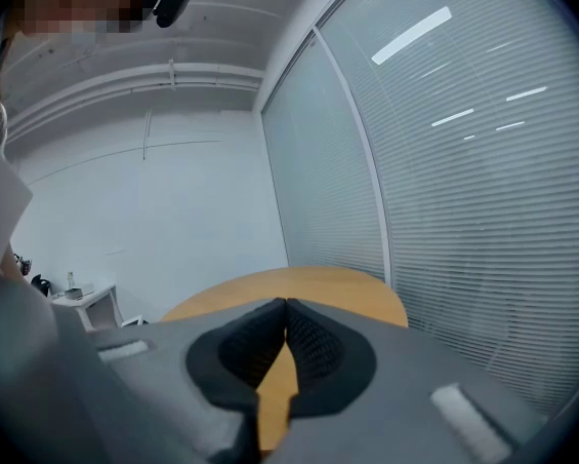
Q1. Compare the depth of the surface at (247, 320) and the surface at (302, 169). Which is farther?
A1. The surface at (302, 169).

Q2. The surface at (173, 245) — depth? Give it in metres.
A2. Approx. 1.38 m.

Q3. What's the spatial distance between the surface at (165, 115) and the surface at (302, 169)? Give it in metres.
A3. Approx. 1.92 m.

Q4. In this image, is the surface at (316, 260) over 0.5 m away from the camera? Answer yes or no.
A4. Yes.

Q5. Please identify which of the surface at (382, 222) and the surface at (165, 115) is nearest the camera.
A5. The surface at (382, 222).

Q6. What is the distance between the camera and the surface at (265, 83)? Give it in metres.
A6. Approx. 1.31 m.

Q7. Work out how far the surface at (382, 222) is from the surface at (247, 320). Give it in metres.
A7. Approx. 0.75 m.

